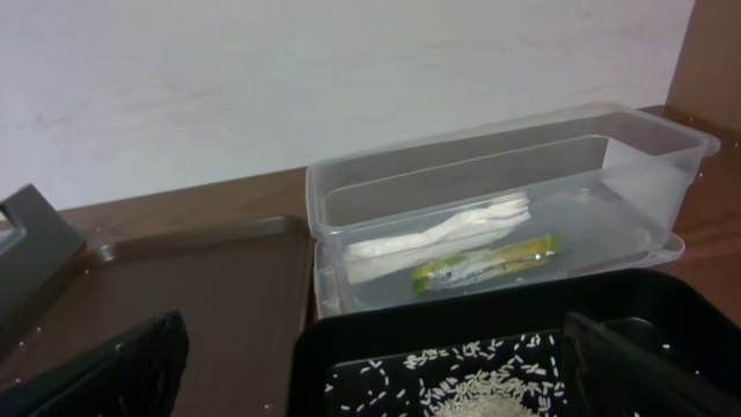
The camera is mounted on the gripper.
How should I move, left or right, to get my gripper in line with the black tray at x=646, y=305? right
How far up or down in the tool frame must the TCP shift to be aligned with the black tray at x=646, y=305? down 10.6 centimeters
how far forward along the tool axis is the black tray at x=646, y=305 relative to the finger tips 14.6 centimeters
